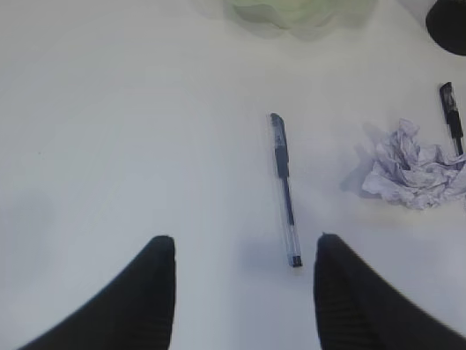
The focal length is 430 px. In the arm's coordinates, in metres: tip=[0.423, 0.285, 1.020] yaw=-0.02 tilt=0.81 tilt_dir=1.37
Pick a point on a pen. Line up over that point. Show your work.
Pen: at (281, 144)
Going straight down, the gripper lands at: (179, 319)
Gap right in the image ~ 0.088 m
Gap up in the image ~ 0.161 m
Image right, in the arm's axes = (cos(yaw), sin(yaw)) = (cos(-0.02), sin(-0.02)) = (1.000, -0.020)
Image up, in the arm's axes = (-sin(yaw), cos(yaw)) = (0.020, 1.000)
Move = gap right * image right + gap up * image up = 0.088 * (1.000, -0.020) + 0.161 * (0.020, 1.000) = (0.091, 0.159) m
New position = tip + move = (0.423, 0.285) + (0.091, 0.159) = (0.514, 0.444) m
Length of the move = sqrt(0.091**2 + 0.159**2) = 0.183 m
Lined up already (within 0.02 m)? 0.183 >= 0.02, so no
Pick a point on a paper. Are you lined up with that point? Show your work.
Paper: at (419, 177)
Going straight down, the gripper lands at: (179, 319)
Gap right in the image ~ 0.212 m
Gap up in the image ~ 0.126 m
Image right, in the arm's axes = (cos(yaw), sin(yaw)) = (cos(-0.02), sin(-0.02)) = (1.000, -0.020)
Image up, in the arm's axes = (-sin(yaw), cos(yaw)) = (0.020, 1.000)
Move = gap right * image right + gap up * image up = 0.212 * (1.000, -0.020) + 0.126 * (0.020, 1.000) = (0.215, 0.122) m
New position = tip + move = (0.423, 0.285) + (0.215, 0.122) = (0.638, 0.407) m
Length of the move = sqrt(0.215**2 + 0.122**2) = 0.247 m
Lined up (within 0.02 m)? 0.247 >= 0.02, so no
